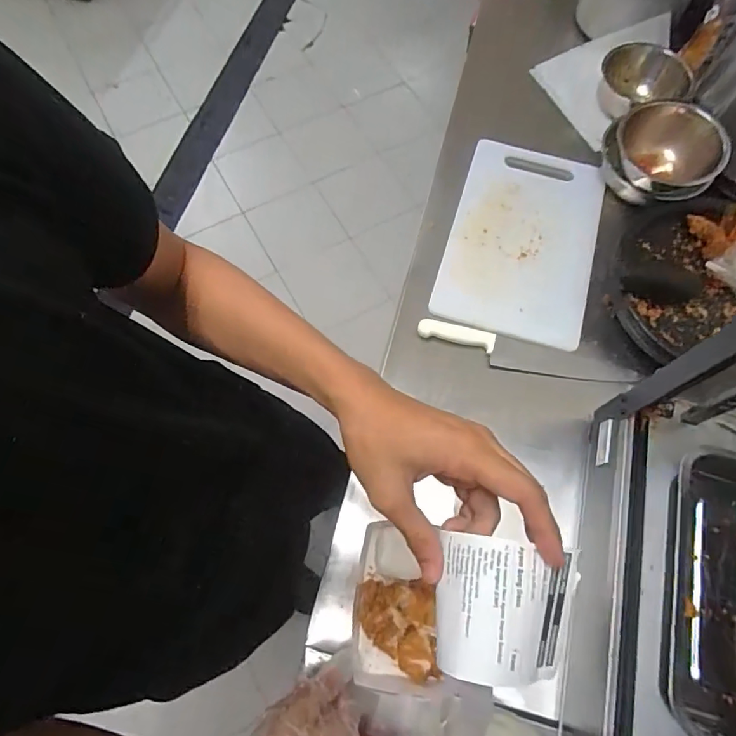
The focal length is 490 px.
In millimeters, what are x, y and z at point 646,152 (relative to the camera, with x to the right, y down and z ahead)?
(500, -387, 874)

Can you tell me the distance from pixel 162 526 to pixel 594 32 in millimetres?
1308

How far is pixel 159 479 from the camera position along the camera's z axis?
1.582ft

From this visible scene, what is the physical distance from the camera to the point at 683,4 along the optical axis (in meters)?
1.00

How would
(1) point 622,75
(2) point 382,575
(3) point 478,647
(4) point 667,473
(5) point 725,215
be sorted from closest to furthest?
(3) point 478,647 < (4) point 667,473 < (2) point 382,575 < (5) point 725,215 < (1) point 622,75

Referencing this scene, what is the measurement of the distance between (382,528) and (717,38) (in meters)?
1.15

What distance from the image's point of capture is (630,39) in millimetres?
989

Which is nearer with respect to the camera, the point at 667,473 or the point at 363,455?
the point at 363,455

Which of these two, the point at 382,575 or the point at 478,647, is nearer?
the point at 478,647

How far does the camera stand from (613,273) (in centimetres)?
78.5

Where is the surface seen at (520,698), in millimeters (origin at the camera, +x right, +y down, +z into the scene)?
(188, 407, 598)

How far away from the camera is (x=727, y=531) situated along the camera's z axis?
0.56 metres

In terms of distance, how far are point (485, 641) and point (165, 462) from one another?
34.8cm

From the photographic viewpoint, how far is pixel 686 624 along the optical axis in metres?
0.52

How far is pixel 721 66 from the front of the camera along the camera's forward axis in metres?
0.91

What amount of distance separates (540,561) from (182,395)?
36.9 centimetres

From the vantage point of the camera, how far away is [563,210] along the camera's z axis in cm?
87.6

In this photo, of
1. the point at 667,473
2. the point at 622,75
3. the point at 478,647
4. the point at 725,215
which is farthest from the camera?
the point at 622,75

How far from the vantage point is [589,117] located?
1.02 meters

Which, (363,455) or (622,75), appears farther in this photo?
(622,75)

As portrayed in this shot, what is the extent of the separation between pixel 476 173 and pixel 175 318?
27.46 inches

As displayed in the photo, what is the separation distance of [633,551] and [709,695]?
0.15m

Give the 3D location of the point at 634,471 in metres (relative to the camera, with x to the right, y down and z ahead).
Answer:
(0.334, 0.130, 0.609)
